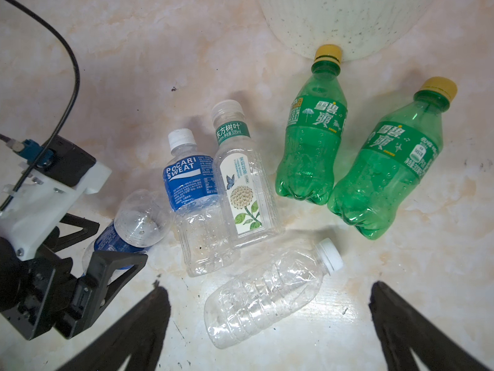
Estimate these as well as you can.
**To drag the label seen at [188, 176] away from the bottle seen at [402, 147], should I pull it leftward in the picture?**
yes

**If the bottle seen at [402, 147] were nudged slightly to the left from the camera's view, would the bottle seen at [402, 147] and the label seen at [188, 176] end up closer together or further apart?**
closer together

